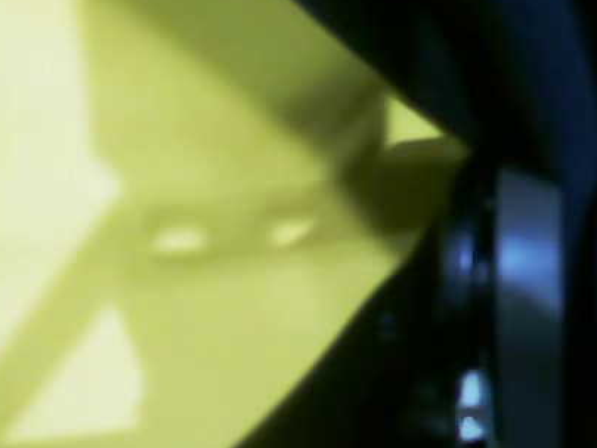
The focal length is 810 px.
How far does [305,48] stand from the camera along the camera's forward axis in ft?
0.383

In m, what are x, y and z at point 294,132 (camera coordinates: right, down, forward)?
(0.000, -0.014, 0.126)

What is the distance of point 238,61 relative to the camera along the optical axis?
0.119 m

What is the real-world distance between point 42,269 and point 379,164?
0.168ft

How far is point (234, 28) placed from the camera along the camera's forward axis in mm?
116

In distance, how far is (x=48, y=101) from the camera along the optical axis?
12.2cm

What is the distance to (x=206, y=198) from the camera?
131mm

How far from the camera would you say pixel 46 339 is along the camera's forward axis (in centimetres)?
14.2

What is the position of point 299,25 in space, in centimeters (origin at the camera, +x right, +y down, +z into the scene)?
(0.1, -2.7, 11.4)

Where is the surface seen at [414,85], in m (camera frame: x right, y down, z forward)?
(0.016, -0.019, 0.114)

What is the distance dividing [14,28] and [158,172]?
0.025 metres

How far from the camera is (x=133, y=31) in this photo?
0.118m

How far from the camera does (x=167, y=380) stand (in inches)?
5.85

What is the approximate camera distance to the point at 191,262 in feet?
0.449

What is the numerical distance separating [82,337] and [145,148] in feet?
0.114
